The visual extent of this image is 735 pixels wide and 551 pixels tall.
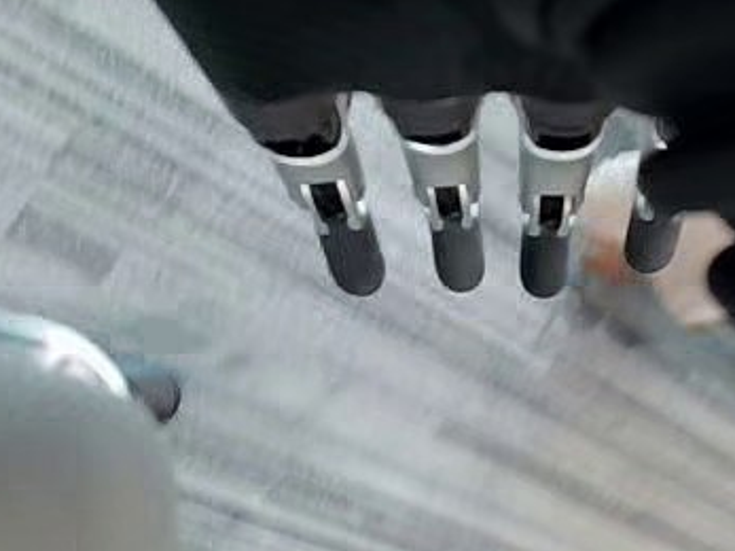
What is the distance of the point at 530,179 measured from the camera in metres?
0.147

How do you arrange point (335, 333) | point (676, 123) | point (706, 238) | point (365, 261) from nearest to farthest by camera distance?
point (676, 123), point (365, 261), point (706, 238), point (335, 333)

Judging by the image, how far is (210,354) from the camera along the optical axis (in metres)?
0.591

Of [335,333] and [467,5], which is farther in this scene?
[335,333]

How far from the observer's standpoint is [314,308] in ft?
1.995

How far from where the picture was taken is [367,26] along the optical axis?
0.264ft

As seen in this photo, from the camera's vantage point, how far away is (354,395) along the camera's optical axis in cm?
62.2

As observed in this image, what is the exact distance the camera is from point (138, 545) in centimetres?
19.1

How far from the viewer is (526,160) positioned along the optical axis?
14.2 centimetres

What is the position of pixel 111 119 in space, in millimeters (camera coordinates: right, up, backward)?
(-191, 117, -566)

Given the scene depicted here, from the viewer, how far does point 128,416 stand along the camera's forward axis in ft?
0.716

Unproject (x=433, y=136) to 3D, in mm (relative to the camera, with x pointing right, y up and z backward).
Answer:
(14, 29, -140)

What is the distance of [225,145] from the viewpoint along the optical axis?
58.2 centimetres

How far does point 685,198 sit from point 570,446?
2.168 feet

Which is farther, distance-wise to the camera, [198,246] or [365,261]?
[198,246]

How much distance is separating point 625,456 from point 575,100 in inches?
27.13

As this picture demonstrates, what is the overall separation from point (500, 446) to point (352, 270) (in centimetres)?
53.7

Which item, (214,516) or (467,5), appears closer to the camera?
(467,5)

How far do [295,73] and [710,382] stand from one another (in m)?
0.753

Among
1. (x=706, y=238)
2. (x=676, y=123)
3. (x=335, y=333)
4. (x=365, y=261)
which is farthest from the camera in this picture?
(x=335, y=333)

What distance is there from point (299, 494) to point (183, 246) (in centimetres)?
24.8

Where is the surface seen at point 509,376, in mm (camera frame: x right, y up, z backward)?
(147, -105, -651)
